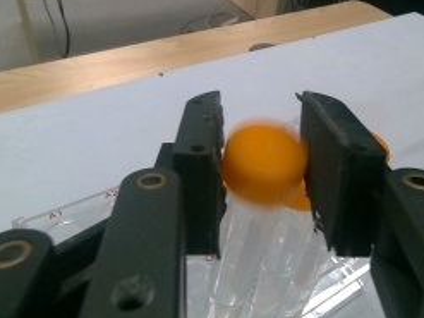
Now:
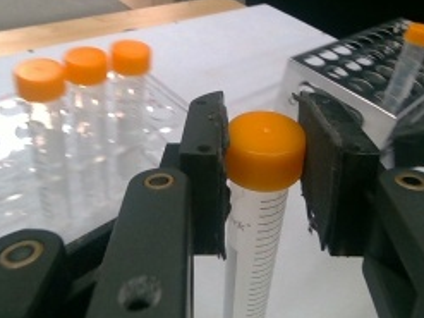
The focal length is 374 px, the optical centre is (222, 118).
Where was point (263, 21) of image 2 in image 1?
[417, 36]
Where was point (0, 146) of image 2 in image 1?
hidden
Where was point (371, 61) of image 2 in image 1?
out of view
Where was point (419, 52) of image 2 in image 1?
out of view
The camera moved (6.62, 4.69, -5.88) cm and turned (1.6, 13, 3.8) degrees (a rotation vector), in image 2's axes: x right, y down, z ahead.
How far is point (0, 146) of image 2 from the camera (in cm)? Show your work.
In image 1: hidden, so can't triangulate
Depth by eye ≈ 19.3 cm
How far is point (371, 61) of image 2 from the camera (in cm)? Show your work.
In image 1: out of view, so can't triangulate
Depth by eye ≈ 34.5 cm
